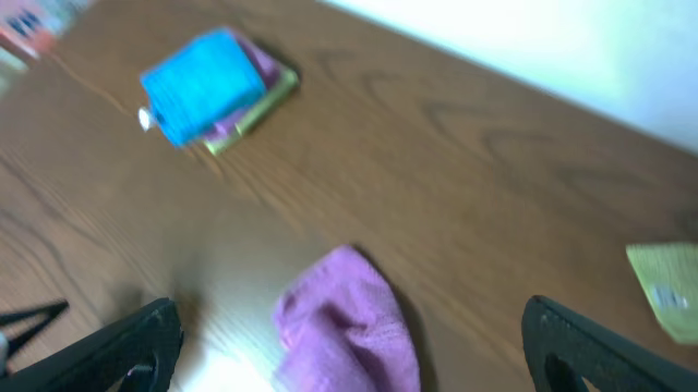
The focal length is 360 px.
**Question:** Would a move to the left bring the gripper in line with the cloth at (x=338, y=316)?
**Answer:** Yes.

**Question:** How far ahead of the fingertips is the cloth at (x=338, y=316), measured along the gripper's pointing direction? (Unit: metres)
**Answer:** Roughly 0.263 metres.

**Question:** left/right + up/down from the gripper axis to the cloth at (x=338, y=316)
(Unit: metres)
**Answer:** 0.011 metres left, then 0.247 metres down.

